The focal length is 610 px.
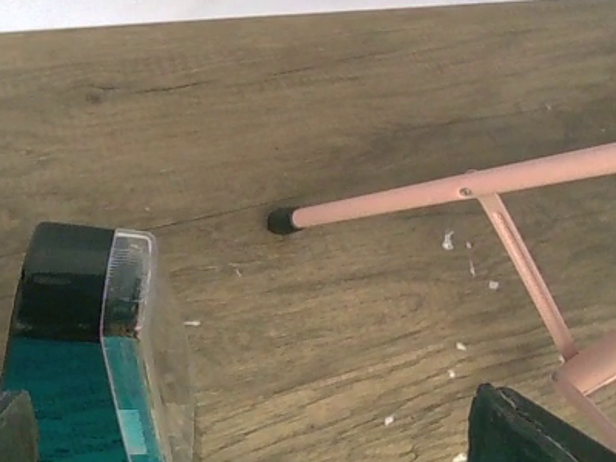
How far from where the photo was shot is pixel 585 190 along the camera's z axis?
55.1cm

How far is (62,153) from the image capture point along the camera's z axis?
17.15 inches

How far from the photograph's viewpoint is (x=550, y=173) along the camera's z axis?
28.9 cm

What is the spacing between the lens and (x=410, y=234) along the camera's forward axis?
47.2 cm

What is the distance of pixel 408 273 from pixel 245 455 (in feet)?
0.587

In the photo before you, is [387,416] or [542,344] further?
[542,344]

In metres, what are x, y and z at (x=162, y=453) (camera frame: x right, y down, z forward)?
(-0.053, 0.080, 0.216)

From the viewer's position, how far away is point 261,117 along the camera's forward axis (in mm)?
507

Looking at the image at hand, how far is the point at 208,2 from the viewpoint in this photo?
55.6cm

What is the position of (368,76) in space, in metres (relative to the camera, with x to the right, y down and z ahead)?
(0.057, -0.146, 0.573)

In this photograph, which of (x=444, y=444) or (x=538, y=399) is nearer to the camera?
(x=444, y=444)

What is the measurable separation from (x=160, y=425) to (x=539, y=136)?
485mm

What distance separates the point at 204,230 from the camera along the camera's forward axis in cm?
42.8

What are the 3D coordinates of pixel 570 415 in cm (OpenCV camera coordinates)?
(17.1, 12.0, 41.6)

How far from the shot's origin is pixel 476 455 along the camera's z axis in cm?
9.7

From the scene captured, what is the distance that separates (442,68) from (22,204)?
416 mm

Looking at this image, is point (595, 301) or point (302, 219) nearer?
point (302, 219)

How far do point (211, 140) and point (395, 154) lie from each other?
15.6 cm

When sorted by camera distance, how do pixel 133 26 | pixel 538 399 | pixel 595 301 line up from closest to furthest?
1. pixel 538 399
2. pixel 595 301
3. pixel 133 26

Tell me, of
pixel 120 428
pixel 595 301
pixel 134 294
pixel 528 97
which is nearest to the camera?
pixel 134 294

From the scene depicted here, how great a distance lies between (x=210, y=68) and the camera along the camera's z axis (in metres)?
0.527

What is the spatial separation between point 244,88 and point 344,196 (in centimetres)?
13.6

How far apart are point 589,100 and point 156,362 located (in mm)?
581
